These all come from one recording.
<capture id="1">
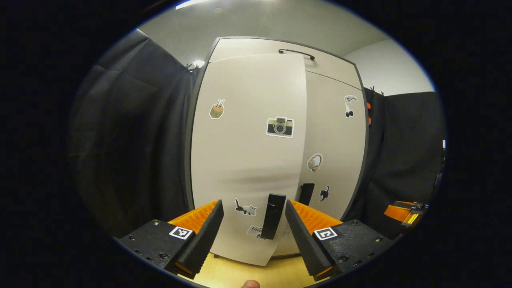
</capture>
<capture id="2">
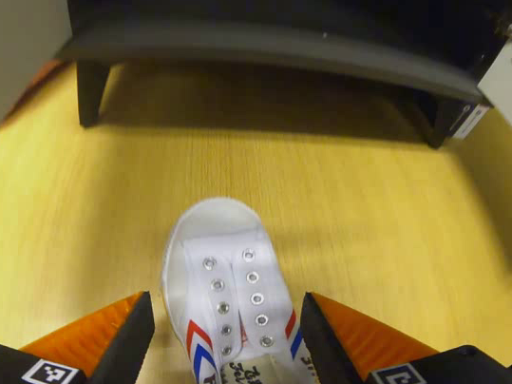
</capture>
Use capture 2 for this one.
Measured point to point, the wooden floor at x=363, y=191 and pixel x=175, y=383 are 26.7 cm apart.
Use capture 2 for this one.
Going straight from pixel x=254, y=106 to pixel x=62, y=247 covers 27.6 cm.
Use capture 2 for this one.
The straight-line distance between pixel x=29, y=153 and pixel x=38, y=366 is 30.0 cm.
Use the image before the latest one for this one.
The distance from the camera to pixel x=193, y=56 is 71.7 cm.
